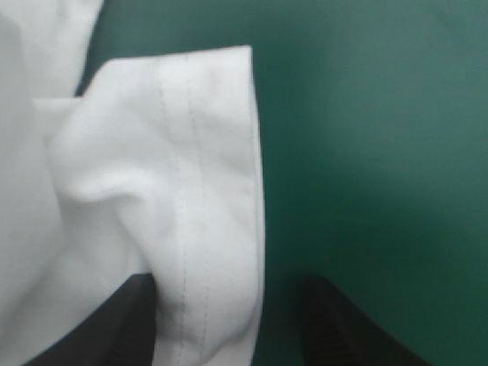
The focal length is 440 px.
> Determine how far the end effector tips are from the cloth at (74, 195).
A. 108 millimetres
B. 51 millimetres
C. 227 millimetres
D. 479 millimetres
B
